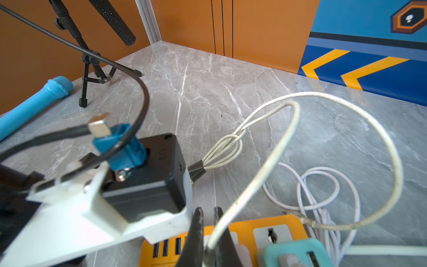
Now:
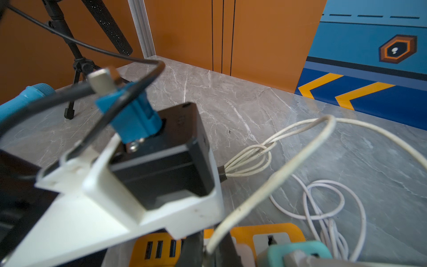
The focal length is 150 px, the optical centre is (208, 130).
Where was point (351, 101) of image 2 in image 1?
[358, 79]
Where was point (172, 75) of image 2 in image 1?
[174, 60]
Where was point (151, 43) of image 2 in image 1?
[156, 29]
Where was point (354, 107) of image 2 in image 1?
[362, 86]
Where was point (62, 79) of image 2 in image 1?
[78, 71]
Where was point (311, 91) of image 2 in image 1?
[316, 70]
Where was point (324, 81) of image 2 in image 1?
[329, 59]
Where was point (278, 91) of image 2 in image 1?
[279, 72]
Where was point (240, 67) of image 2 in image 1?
[241, 48]
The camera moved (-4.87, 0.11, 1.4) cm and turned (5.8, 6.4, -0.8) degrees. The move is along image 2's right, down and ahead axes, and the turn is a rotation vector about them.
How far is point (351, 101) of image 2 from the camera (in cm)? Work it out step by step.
Match in image 1: (358, 79)
Lens distortion: small
Corrected for the turn = (358, 79) rotated by (-5.8, -6.4, 0.8) degrees = (325, 101)
Disparity in x = 325 - 351 = -26 px
Pixels from centre = 325 - 208 = 117 px
Depth = (focal length * move right - pixels from centre * move ahead) / disparity = (150 * (-4.87) - 117 * 1.4) / (-26) = (-730.5 - 163.8) / (-26) = -894.3 / (-26) = 34.4 cm
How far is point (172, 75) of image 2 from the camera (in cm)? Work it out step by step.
Match in image 1: (174, 60)
Lens distortion: small, but non-square pixels can throw off triangulation
Estimated depth: about 49.4 cm
